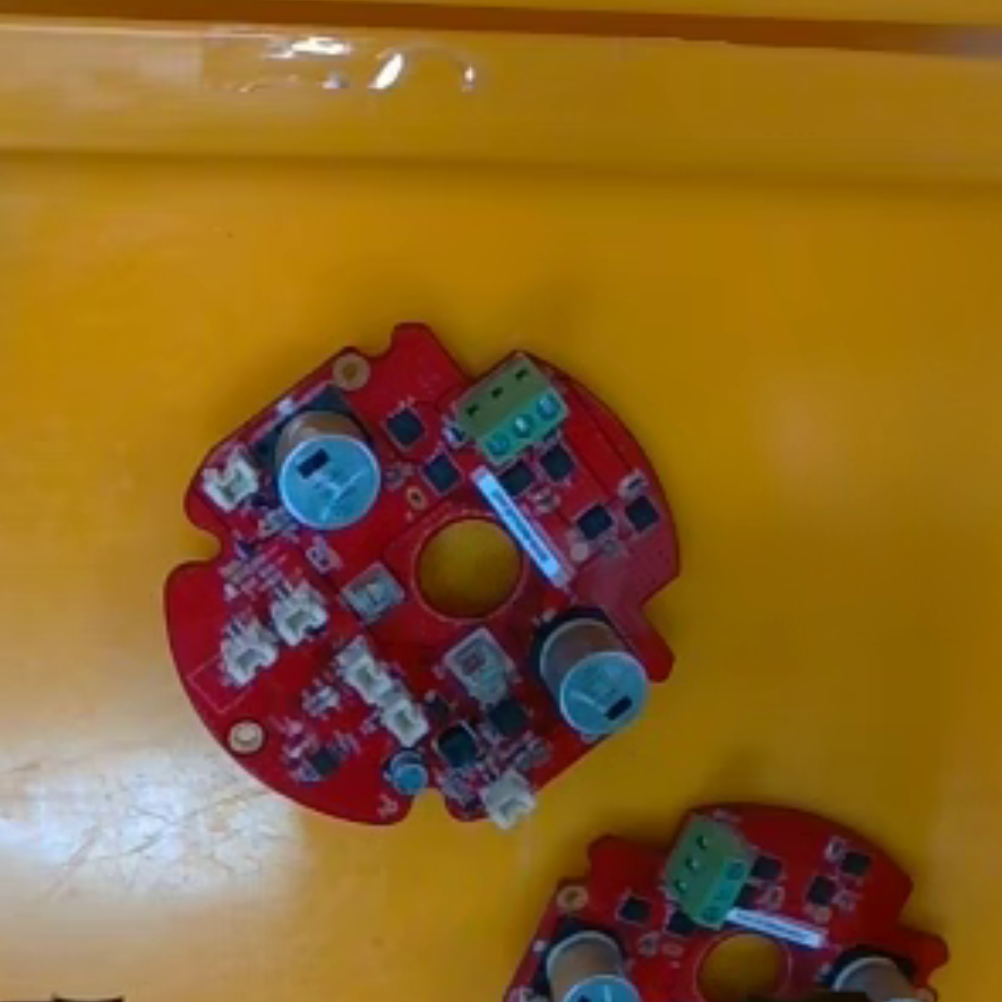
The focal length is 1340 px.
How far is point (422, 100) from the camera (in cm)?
15.3
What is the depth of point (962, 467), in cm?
24.6
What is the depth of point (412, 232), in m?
0.223
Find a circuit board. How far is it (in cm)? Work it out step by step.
Position in the image: (337, 670)
Edge pixels: (236, 753), (605, 412)
Span in pixels = sqrt((605 - 236)**2 + (753 - 412)**2) = 502 px
Real span ~ 9.0 cm
Distance from the camera = focal length * real span / span in pixels = 1340 * 9.0 / 502 = 24.0 cm
